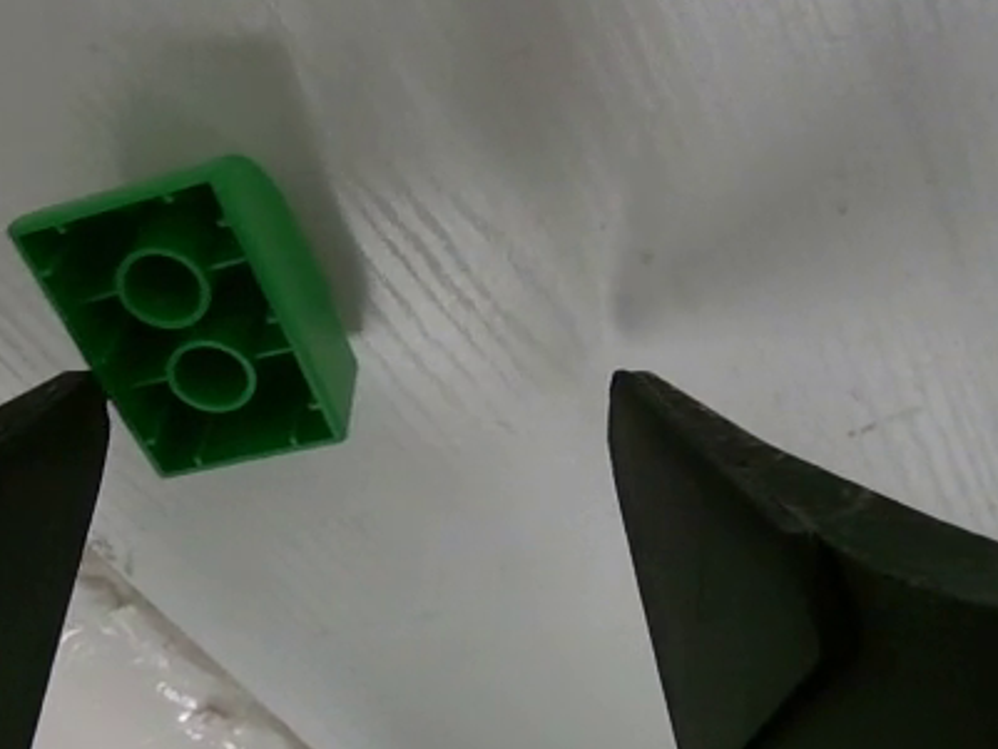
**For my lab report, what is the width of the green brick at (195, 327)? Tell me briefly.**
1.5 inches

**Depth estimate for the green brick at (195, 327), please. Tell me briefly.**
About 5.6 inches.

